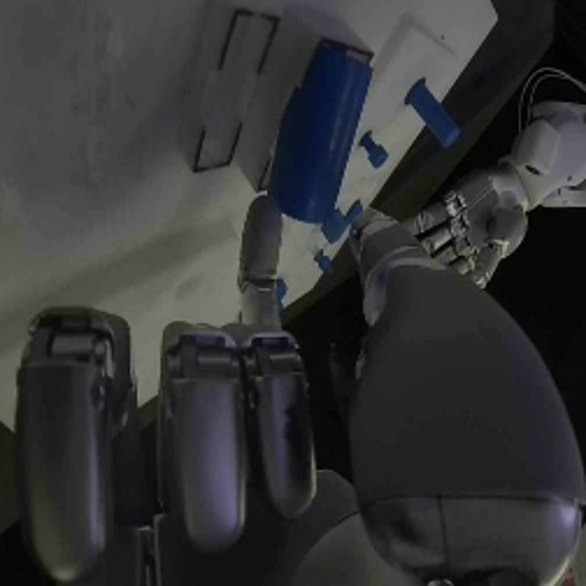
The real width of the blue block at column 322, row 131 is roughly 3 centimeters.
